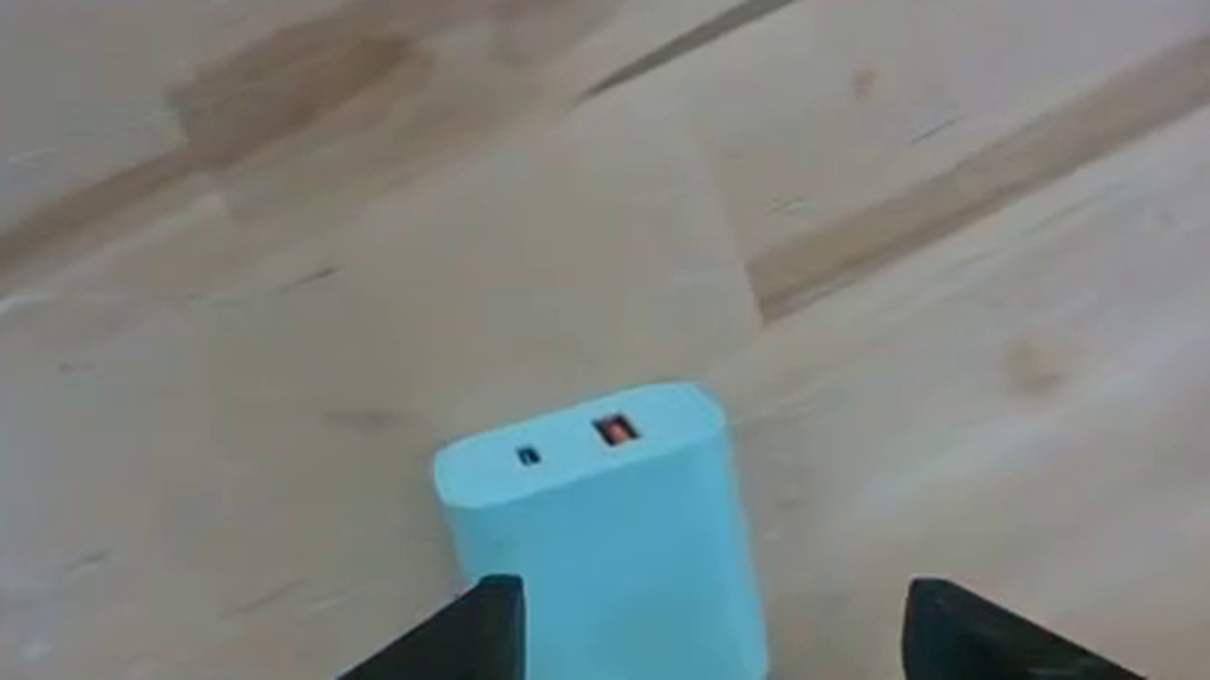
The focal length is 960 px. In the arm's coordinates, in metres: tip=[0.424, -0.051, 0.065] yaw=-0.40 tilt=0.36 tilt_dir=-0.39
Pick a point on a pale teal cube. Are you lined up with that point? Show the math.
Pale teal cube: pixel (599, 578)
Spot straight below the gripper: (621, 509)
Gap right in the image ≈ -0.003 m
Gap up in the image ≈ -0.010 m
Image right, in the arm's axes = (cos(yaw), sin(yaw)) = (cos(-0.40), sin(-0.40)) = (0.921, -0.389)
Image up, in the arm's axes = (-sin(yaw), cos(yaw)) = (0.389, 0.921)
Move = gap right · image right + gap up · image up = -0.003 · (0.921, -0.389) + (-0.010) · (0.389, 0.921) = (-0.007, -0.008) m
New position = tip + move = (0.424, -0.051) + (-0.007, -0.008) = (0.417, -0.059) m
Length of the move = √((-0.007)² + (-0.008)²) = 0.011 m
Lined up (within 0.02 m)? 0.011 < 0.02, so yes
